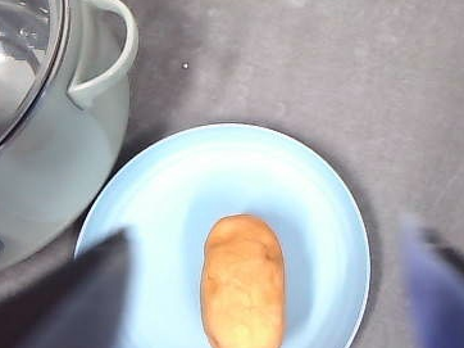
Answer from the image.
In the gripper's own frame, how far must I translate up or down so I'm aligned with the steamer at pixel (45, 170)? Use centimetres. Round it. The gripper should go 7 centimetres down.
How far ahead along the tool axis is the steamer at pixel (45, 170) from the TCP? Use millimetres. Approximately 196 millimetres.
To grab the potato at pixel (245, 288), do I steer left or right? Left!
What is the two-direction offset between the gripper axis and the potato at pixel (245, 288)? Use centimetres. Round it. Move the gripper 2 centimetres left and 14 centimetres down.
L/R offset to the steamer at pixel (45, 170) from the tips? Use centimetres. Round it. Should be 13 centimetres left.
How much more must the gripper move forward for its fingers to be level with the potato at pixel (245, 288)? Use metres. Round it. 0.17 metres more.
